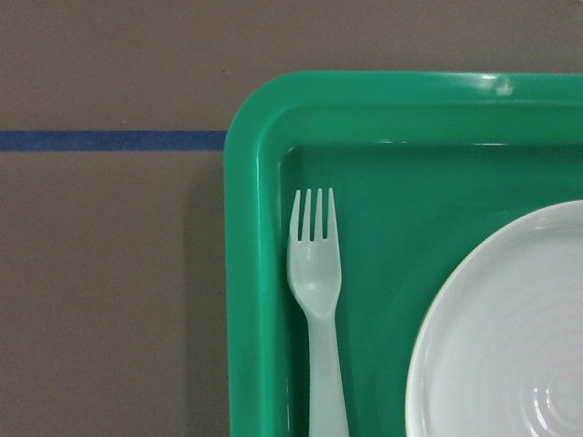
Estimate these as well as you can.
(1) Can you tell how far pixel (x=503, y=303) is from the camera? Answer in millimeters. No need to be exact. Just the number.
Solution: 202
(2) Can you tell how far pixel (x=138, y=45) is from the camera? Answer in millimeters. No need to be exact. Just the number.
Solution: 205
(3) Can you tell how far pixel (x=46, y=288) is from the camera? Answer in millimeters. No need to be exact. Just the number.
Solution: 195
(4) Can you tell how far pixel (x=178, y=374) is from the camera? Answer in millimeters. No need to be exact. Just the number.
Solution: 197
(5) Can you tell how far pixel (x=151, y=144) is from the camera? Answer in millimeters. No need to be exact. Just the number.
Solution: 203
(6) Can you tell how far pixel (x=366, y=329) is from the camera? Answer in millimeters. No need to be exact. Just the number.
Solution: 202
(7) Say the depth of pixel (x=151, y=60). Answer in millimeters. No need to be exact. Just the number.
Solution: 205
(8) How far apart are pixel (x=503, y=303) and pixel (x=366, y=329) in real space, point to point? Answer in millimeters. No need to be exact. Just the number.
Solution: 64
